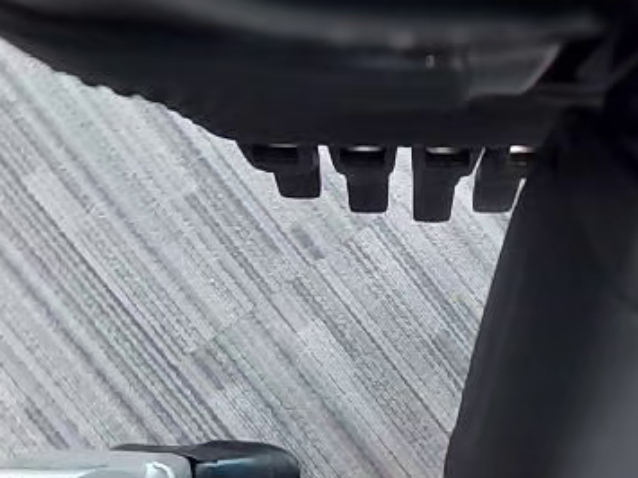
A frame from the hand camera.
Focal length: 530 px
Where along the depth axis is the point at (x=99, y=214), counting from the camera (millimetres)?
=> 602 millimetres, roughly.
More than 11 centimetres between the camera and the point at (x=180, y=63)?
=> No.
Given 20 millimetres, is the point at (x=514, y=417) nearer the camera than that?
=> No.
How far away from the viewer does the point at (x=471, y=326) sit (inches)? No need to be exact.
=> I'd say 24 inches.
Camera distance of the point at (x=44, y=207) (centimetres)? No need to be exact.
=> 60 centimetres, roughly.
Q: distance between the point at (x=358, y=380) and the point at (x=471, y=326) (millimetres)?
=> That's roughly 150 millimetres.
